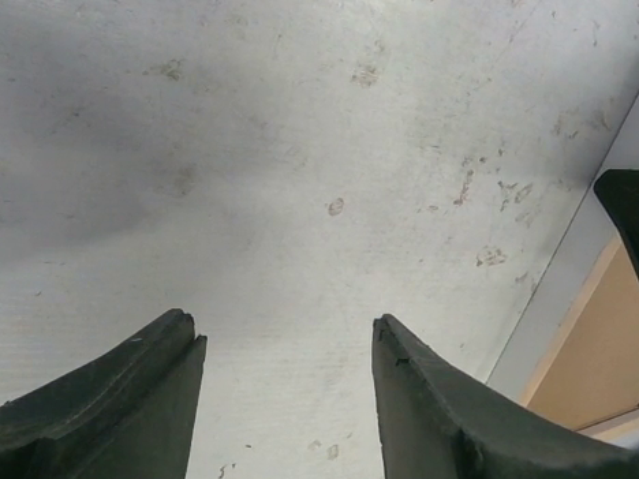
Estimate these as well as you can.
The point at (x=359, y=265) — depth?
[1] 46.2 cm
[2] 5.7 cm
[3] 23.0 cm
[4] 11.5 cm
3

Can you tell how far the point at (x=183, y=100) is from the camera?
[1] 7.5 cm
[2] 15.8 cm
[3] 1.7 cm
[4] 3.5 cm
2

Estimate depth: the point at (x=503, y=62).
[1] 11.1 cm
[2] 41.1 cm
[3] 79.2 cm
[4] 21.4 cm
4

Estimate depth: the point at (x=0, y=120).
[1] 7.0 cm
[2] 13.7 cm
2

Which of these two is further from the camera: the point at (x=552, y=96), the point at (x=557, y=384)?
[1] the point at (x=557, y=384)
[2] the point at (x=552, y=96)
1

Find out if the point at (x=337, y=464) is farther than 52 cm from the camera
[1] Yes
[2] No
2

